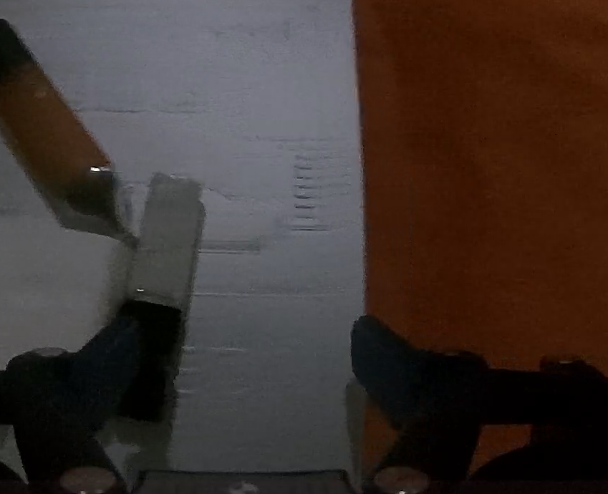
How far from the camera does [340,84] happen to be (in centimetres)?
23.6

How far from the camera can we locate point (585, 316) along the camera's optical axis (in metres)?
0.249

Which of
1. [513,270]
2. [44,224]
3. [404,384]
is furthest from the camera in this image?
[513,270]

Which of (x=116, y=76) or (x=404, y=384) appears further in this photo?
(x=116, y=76)

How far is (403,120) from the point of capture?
0.264 meters

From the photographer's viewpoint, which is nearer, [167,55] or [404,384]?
[404,384]

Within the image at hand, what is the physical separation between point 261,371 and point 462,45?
0.207 metres

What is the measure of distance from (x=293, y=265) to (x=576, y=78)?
20.9 centimetres

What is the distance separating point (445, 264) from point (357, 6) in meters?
0.150

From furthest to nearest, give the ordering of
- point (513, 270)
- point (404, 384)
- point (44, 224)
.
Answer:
point (513, 270) > point (44, 224) > point (404, 384)

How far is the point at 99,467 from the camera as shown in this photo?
0.202ft

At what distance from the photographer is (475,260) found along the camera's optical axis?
252 mm

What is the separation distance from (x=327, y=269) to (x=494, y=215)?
0.100 m

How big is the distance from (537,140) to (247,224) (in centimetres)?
16.7

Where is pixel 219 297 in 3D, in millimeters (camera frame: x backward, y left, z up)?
(-206, 33, -20)

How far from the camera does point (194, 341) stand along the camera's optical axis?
0.200 metres

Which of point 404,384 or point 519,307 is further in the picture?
point 519,307

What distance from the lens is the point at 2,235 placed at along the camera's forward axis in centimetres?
19.3

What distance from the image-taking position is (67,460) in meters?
0.065

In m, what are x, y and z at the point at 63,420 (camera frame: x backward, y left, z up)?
(-0.074, 0.037, -0.028)

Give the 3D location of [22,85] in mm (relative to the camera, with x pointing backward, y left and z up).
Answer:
(-193, 118, 67)

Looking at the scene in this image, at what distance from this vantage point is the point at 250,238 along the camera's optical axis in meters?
0.213

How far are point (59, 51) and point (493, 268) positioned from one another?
0.236 meters
